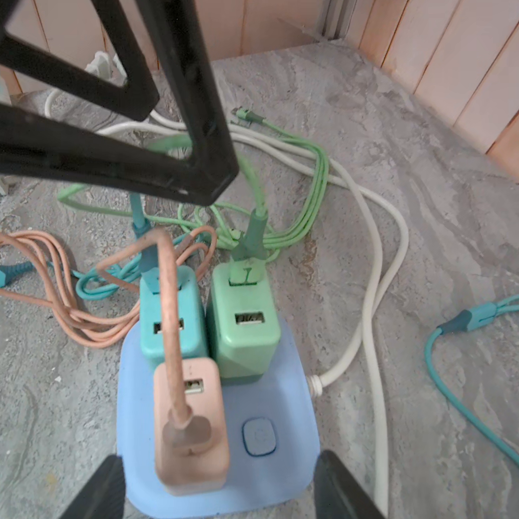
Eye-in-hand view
What's the left/right, up/down, in/out move that gets the jaws onto the teal plug located at (188, 291)?
Left: 0.009 meters, up: 0.017 meters, forward: 0.067 meters
